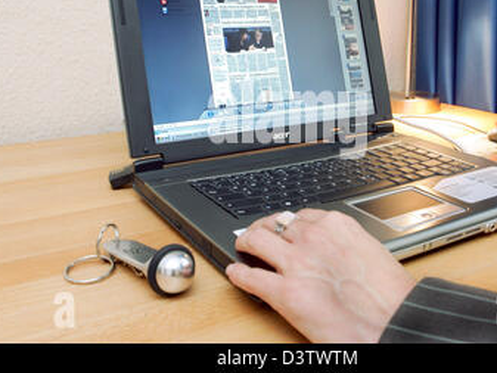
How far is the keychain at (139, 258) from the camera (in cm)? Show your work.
Opposite edges: (66, 266), (193, 283)
True size ~ 11.2 cm
Apparent size = sqrt((193 - 66)**2 + (283 - 266)**2) = 128 px
Focal length ~ 490 px
Distance = focal length * true size / apparent size = 490 * 11.2 / 128 = 42.9 cm
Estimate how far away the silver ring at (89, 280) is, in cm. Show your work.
Opposite edges: (64, 269), (115, 269)
True size ~ 5.1 cm
Apparent size = 115 - 64 = 51 px
Distance = focal length * true size / apparent size = 490 * 5.1 / 51 = 49.0 cm
